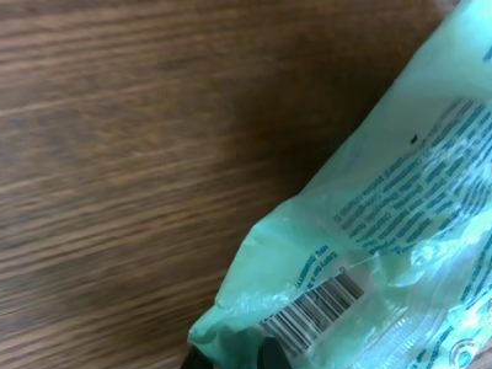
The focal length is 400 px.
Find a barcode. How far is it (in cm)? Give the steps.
Location: (298, 325)
Edge pixels: (279, 341), (346, 274)
Apparent size = sqrt((346 - 279)^2 + (341 - 274)^2) = 95 px
True size ≈ 2.0 cm
Distance from the camera = focal length * true size / apparent size = 400 * 2.0 / 95 = 8.4 cm
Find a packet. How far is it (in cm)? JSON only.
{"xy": [385, 266], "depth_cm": 8.5}
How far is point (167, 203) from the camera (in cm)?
9.7
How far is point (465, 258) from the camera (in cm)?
9.4
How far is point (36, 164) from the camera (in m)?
0.085
